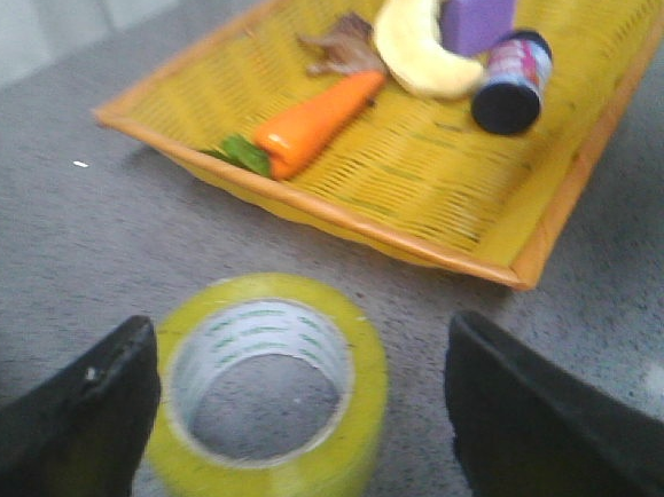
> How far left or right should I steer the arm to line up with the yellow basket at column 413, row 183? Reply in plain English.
For the fingers to line up with the yellow basket at column 413, row 183, the hand should shift 8.6cm right.
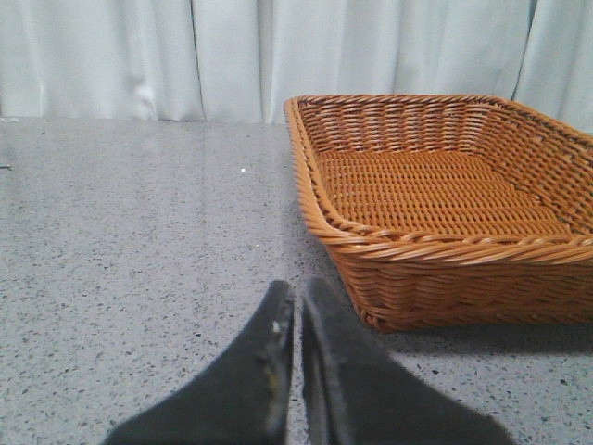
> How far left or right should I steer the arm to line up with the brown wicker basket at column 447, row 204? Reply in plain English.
For the fingers to line up with the brown wicker basket at column 447, row 204, the hand should shift 12.7cm right.
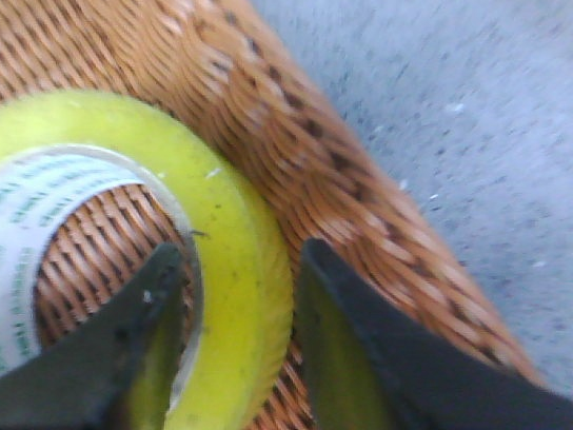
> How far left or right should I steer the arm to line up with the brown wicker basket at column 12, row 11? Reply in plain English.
For the fingers to line up with the brown wicker basket at column 12, row 11, the hand should shift 9.2cm left.
